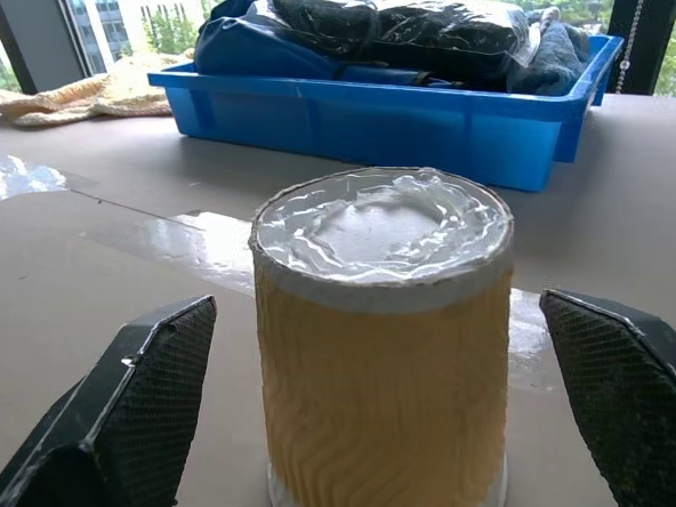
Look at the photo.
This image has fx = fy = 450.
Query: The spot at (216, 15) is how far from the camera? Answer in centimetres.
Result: I'd say 38.6 cm.
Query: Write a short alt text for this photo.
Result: A tan cylinder with a clear plastic-covered top stands between two black gripper fingers on a grey table.
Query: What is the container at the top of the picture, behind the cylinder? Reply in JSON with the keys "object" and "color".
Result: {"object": "plastic bin", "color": "blue"}
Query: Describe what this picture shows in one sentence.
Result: Two black gripper fingers are open on either side of a tan, wood-grained cylinder on a grey surface, with a filled blue bin and a cream cloth near the windows behind it.
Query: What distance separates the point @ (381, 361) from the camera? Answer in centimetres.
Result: 8.4 cm or so.
